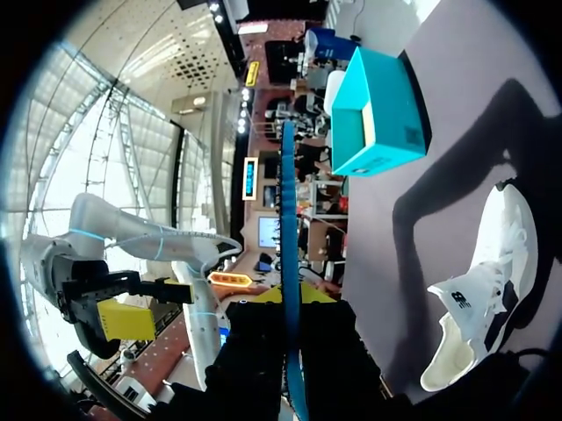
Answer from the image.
From the viewpoint of this photo, the spot at x=171, y=102 is 15 ft away.
The real-world distance between the spot at x=171, y=102 and the spot at x=341, y=286 is approximately 24 ft.
The depth of the spot at x=363, y=184 is 2 ft.
With the spot at x=216, y=120 set to zero depth, the spot at x=251, y=243 sits at 6 ft.
Checking the spot at x=314, y=183 against the spot at x=341, y=286, the farther from the camera turns out to be the spot at x=341, y=286.
The spot at x=179, y=328 and the spot at x=363, y=184 sit about 13 ft from each other.
